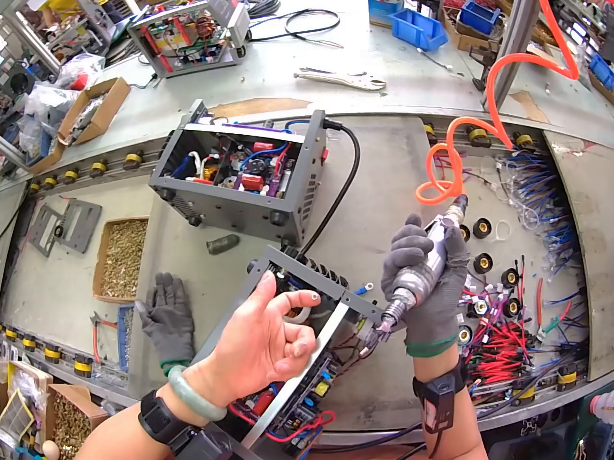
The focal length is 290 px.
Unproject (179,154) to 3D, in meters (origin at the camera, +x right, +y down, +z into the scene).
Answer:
(-0.212, -0.131, 0.449)

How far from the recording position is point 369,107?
23.61 inches

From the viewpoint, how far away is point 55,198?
735 millimetres

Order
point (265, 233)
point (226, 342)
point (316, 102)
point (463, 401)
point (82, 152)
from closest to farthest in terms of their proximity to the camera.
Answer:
point (226, 342)
point (463, 401)
point (265, 233)
point (316, 102)
point (82, 152)

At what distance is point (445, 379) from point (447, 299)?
0.085m

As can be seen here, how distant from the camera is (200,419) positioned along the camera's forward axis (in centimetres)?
21.5

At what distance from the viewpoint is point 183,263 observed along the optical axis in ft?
1.684

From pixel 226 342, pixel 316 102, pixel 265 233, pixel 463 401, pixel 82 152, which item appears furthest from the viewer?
pixel 82 152

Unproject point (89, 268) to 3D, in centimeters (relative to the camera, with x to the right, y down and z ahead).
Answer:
(-58.6, 9.8, 62.1)

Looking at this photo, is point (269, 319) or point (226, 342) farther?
point (269, 319)

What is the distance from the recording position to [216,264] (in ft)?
1.665

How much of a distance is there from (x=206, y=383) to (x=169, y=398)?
0.132 ft

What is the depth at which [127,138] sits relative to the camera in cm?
65.8

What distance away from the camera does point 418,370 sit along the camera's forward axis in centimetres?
28.9

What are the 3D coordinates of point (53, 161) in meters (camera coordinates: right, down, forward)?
(-0.869, -0.257, 0.704)

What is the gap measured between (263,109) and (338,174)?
241mm

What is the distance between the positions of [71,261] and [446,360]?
91.8cm

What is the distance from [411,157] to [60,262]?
3.237 feet

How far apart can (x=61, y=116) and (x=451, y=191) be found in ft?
3.706

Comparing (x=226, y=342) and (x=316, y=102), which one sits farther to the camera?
(x=316, y=102)

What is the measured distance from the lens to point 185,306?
1.540 ft

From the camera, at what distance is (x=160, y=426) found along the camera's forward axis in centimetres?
19.2

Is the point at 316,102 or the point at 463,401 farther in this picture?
the point at 316,102
